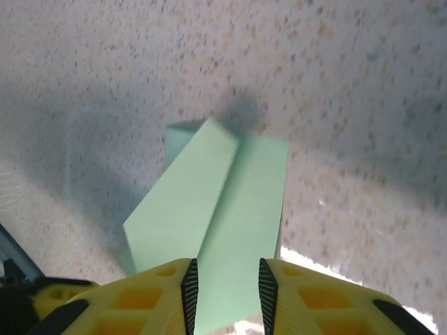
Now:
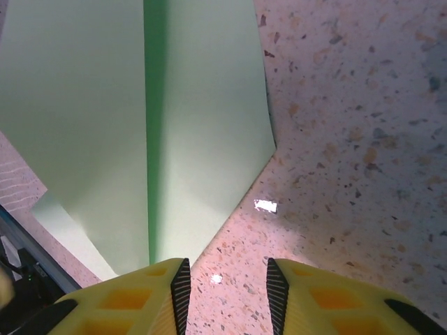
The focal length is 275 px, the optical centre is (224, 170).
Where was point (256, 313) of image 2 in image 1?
out of view
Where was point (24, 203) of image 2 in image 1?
[26, 223]
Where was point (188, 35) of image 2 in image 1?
[236, 204]
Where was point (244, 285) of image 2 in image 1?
out of view
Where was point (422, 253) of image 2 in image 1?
out of view
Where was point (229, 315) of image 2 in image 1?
out of view
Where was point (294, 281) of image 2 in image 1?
on the gripper
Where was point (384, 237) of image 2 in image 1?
out of view
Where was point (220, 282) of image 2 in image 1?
out of view
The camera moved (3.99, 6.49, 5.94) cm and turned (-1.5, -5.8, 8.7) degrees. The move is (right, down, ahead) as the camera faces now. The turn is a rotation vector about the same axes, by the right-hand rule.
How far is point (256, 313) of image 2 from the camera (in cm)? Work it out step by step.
Same point in image 1: out of view, so can't triangulate
Depth ≈ 12.4 cm
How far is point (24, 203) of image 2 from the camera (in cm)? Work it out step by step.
Same point in image 1: (26, 223)
Lens distortion: small
Corrected for the turn = (26, 223) rotated by (1.5, 5.8, -8.7) degrees = (75, 238)
Disparity in x = 75 - 24 = 51 px
Pixels from centre = 75 - 224 = -149 px
Depth = (focal length * move right - pixels from centre * move ahead) / disparity = (275 * 3.99 - (-149) * 5.94) / 51 = (1097.25 - (-885.06)) / 51 = 1982.31 / 51 = 38.9 cm
